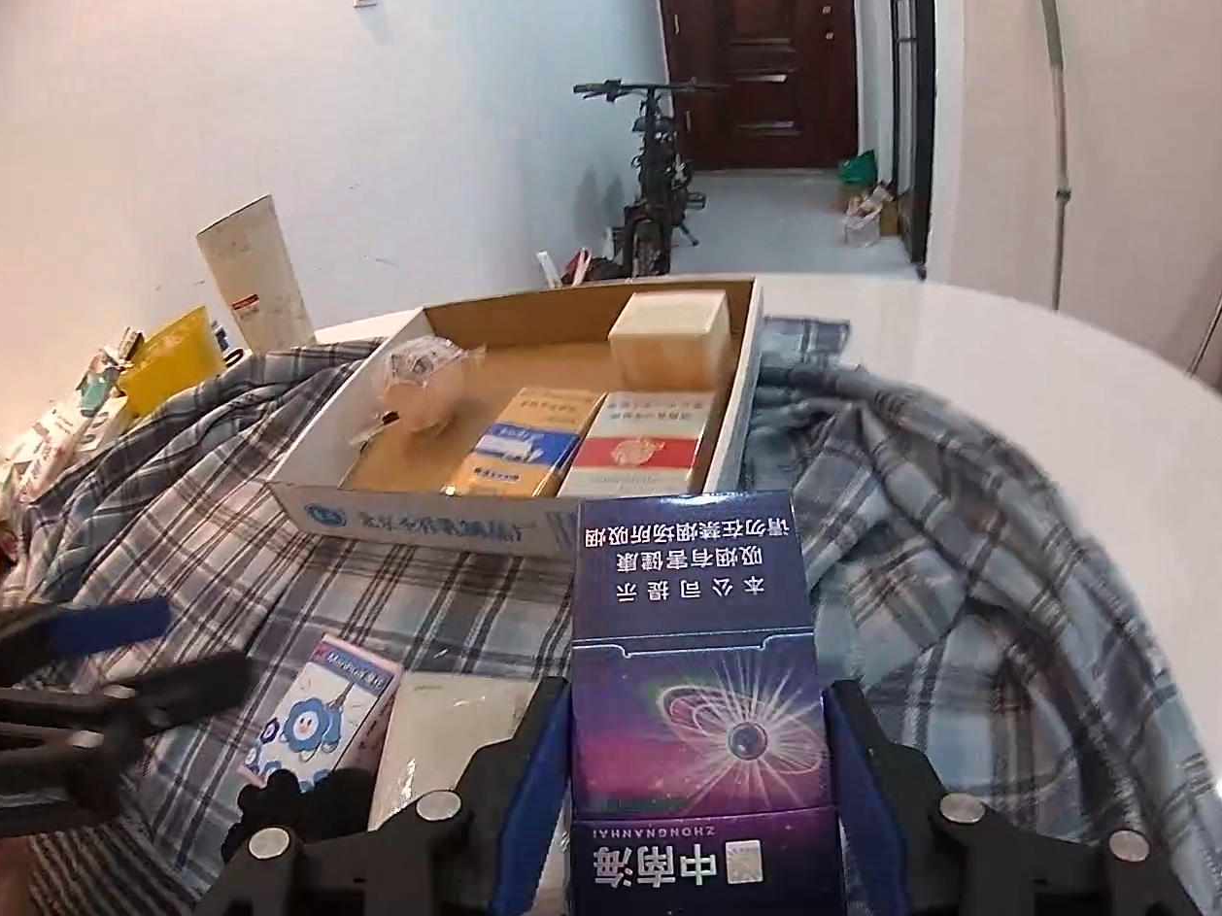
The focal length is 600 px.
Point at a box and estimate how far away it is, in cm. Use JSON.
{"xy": [702, 804], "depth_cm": 10.0}
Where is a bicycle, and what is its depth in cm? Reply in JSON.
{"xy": [643, 247], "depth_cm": 171.7}
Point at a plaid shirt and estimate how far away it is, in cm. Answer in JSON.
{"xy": [994, 637], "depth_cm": 19.4}
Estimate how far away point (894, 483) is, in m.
0.237
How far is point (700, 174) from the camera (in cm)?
356.1
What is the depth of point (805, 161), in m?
3.341
